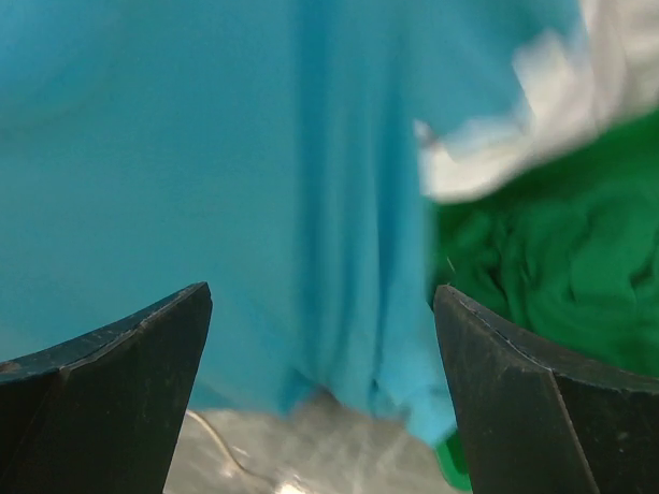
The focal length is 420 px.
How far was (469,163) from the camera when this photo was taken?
39.5 centimetres

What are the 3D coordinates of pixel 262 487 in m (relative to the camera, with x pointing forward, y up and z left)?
(0.419, -0.238, 0.066)

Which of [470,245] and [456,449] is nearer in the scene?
[456,449]

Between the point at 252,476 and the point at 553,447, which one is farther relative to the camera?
the point at 252,476

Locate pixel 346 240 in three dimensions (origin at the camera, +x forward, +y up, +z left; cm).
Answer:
(29.7, 0.5, -1.2)

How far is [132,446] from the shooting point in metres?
0.095

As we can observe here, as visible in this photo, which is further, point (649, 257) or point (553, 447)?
point (649, 257)

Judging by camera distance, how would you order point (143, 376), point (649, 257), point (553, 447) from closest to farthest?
point (553, 447)
point (143, 376)
point (649, 257)

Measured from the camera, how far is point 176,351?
11.9 centimetres

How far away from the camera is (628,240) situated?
11.49 inches

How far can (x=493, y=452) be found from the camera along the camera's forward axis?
9.4 cm

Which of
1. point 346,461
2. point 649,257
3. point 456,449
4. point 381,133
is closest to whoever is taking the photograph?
point 381,133

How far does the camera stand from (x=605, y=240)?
302 mm

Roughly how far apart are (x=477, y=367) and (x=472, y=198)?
0.339 meters

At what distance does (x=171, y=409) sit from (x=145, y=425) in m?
0.015

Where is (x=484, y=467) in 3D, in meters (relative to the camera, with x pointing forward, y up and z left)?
(0.099, -0.052, -0.037)

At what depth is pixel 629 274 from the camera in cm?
28.2

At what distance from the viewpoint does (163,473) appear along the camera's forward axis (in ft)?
0.372

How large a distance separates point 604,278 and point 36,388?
0.327 meters

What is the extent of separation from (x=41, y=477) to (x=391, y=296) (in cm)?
27.2

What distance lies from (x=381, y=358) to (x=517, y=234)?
0.534 ft

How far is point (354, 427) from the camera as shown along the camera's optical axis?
0.412 meters

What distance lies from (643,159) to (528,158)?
0.465 ft
